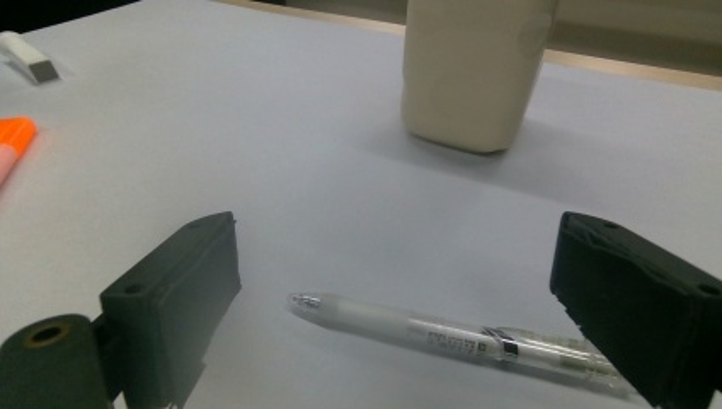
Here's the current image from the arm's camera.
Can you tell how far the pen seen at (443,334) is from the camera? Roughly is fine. 157 mm.
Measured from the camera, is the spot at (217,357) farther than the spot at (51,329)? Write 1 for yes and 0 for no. 1
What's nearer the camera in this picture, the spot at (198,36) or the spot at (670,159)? The spot at (670,159).
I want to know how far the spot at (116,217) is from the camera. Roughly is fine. 211 mm.
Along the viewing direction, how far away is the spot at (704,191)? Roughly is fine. 225 mm.
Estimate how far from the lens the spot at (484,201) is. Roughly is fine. 219 mm.
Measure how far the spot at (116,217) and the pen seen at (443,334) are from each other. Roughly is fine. 190 mm.
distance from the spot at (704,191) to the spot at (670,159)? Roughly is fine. 34 mm.
